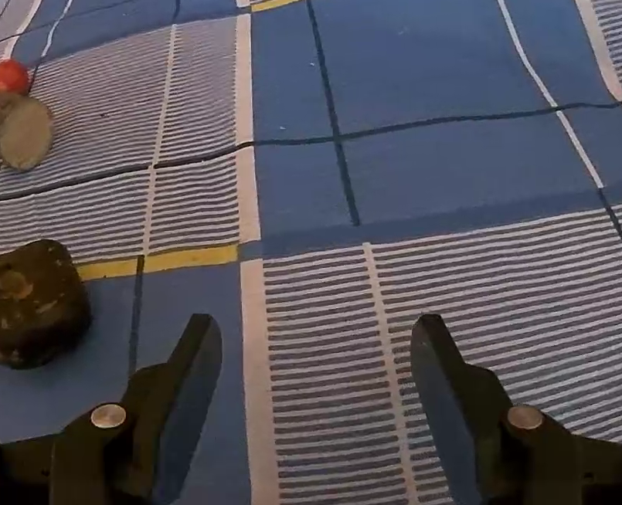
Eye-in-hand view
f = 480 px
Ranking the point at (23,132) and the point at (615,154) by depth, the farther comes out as the point at (23,132).
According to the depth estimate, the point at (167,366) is 9.2 centimetres from the camera.
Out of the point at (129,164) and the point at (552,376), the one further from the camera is the point at (129,164).
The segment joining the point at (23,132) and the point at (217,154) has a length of 9.3 centimetres.
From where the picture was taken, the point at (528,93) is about 17.9 centimetres away.
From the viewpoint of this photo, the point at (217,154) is 18.2 centimetres away.
